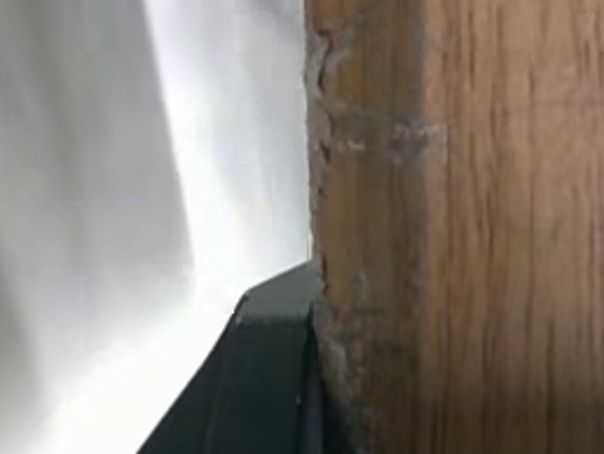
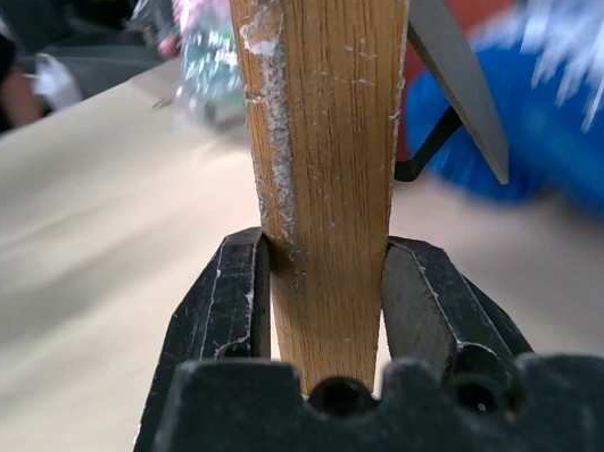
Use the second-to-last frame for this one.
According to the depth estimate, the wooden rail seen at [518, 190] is 2.3 inches from the camera.
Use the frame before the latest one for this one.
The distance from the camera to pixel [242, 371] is 2.9 inches.
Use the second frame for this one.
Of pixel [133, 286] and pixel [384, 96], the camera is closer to pixel [384, 96].
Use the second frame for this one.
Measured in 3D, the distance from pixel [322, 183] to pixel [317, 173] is 0.1 inches.
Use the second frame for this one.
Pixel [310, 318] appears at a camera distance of 4.4 inches.
